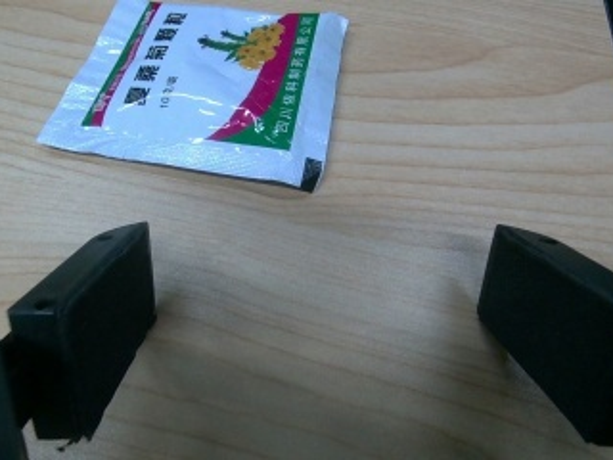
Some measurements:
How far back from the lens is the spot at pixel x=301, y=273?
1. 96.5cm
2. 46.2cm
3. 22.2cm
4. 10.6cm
4
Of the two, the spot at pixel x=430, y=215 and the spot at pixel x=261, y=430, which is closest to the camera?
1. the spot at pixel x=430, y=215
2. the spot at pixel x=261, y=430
2
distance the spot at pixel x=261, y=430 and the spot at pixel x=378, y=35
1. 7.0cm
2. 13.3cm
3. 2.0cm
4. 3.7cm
2
